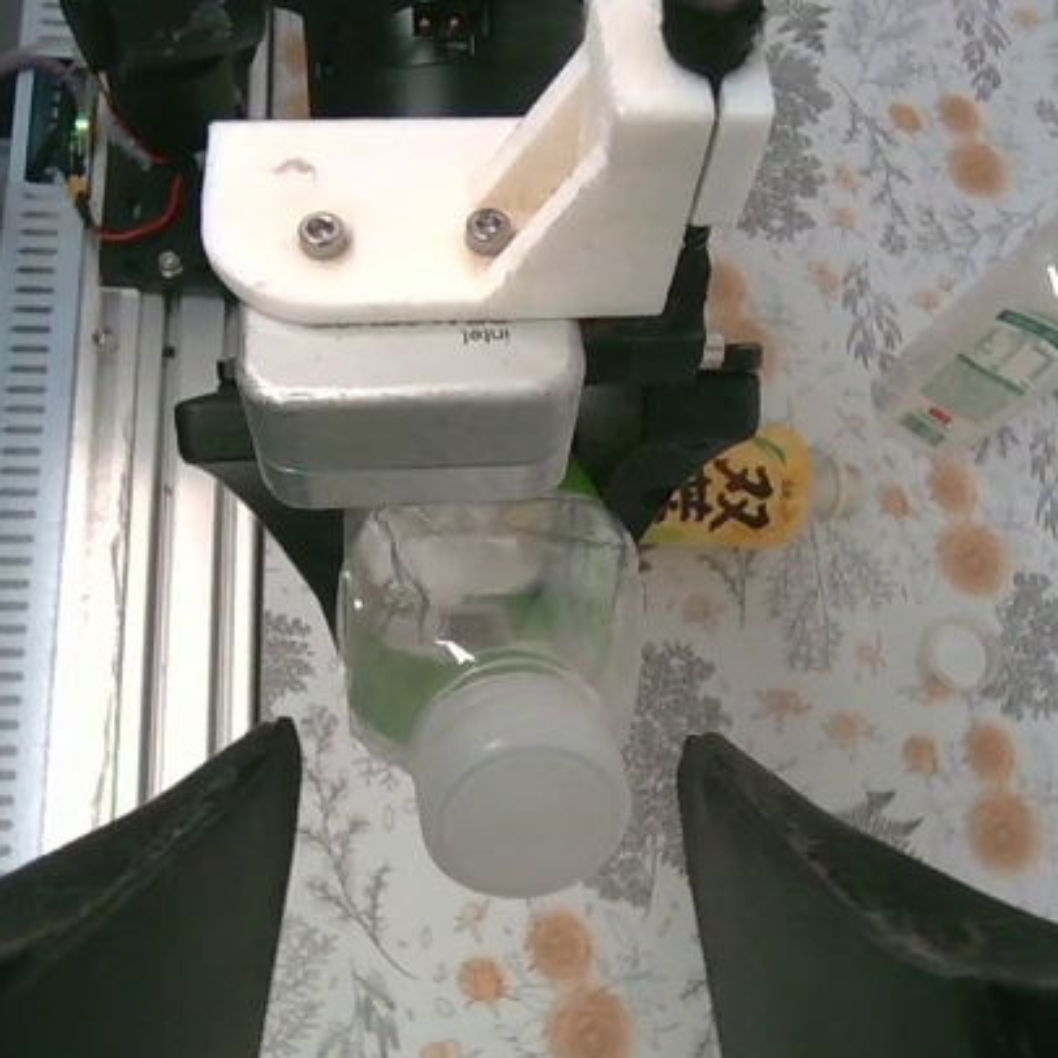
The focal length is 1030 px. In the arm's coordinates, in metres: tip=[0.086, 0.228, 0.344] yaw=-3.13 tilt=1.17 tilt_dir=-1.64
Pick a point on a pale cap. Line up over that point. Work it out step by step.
Pale cap: at (522, 814)
Spot straight below the gripper: (488, 753)
Offset right in the picture ~ 0.005 m
Offset up in the picture ~ -0.009 m
Picture right, in the arm's axes = (cos(yaw), sin(yaw)) = (cos(-3.13), sin(-3.13)) = (-1.000, -0.012)
Picture up, in the arm's axes = (-sin(yaw), cos(yaw)) = (0.012, -1.000)
Move = offset right * picture right + offset up * picture up = 0.005 * (-1.000, -0.012) + (-0.009) * (0.012, -1.000) = (-0.005, 0.009) m
Goal = tip + move = (0.086, 0.228) + (-0.005, 0.009) = (0.081, 0.237) m
Length of the move = sqrt((-0.005)**2 + 0.009**2) = 0.010 m
Already lined up (within 0.02 m)? 0.010 < 0.02, so yes
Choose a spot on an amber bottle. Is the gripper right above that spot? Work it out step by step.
Amber bottle: at (749, 491)
Spot straight below the gripper: (488, 753)
Offset right in the picture ~ 0.169 m
Offset up in the picture ~ 0.174 m
Picture right, in the arm's axes = (cos(yaw), sin(yaw)) = (cos(-3.13), sin(-3.13)) = (-1.000, -0.012)
Picture up, in the arm's axes = (-sin(yaw), cos(yaw)) = (0.012, -1.000)
Move = offset right * picture right + offset up * picture up = 0.169 * (-1.000, -0.012) + 0.174 * (0.012, -1.000) = (-0.167, -0.176) m
Goal = tip + move = (0.086, 0.228) + (-0.167, -0.176) = (-0.081, 0.052) m
Length of the move = sqrt((-0.167)**2 + (-0.176)**2) = 0.243 m
Lined up (within 0.02 m)? 0.243 >= 0.02, so no
